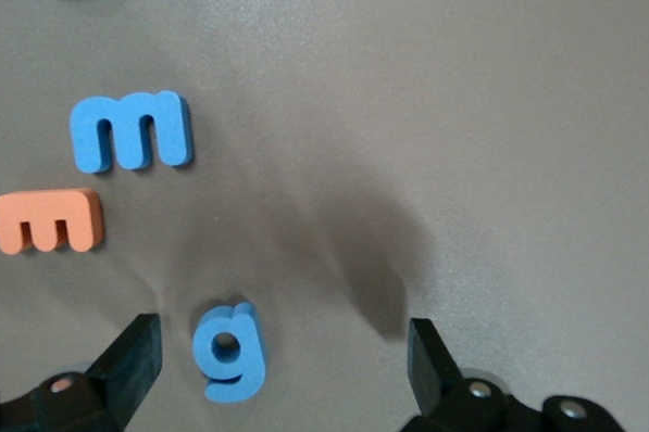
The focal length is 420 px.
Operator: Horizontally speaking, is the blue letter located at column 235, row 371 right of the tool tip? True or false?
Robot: False
